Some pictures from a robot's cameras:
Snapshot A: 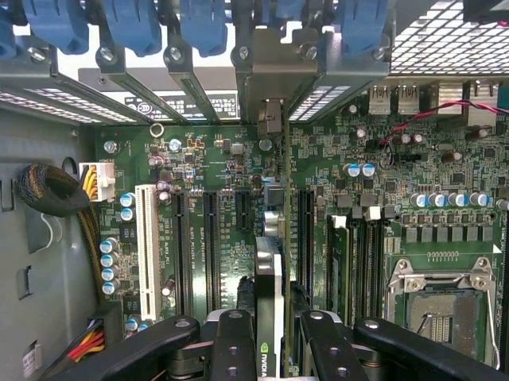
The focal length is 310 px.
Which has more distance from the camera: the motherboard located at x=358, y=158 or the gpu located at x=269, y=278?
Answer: motherboard
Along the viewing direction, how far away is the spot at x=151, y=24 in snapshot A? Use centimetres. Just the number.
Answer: 8.2
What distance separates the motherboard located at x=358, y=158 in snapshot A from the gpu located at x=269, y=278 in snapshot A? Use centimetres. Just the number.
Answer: 11.4
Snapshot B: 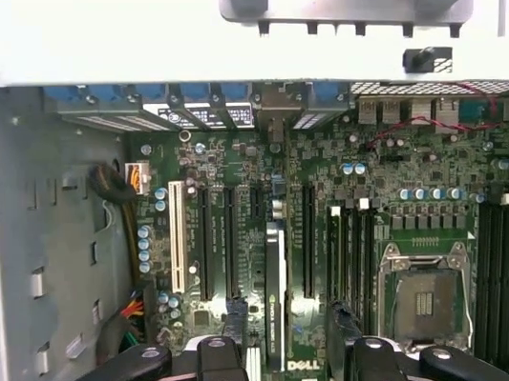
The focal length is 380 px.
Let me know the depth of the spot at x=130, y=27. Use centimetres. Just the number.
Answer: 14.3
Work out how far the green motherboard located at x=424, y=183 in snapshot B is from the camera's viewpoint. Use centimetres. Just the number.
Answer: 29.5
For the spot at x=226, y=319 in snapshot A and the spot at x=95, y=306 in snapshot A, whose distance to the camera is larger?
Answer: spot at x=95, y=306 in snapshot A
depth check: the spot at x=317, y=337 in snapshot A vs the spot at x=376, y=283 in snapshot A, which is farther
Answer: spot at x=376, y=283 in snapshot A
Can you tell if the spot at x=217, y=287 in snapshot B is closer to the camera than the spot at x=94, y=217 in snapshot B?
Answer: no
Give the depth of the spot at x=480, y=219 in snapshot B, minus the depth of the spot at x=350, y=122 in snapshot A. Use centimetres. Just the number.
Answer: 9.2
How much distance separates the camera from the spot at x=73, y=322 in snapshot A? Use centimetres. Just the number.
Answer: 18.6
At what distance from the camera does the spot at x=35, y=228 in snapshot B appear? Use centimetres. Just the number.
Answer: 18.2
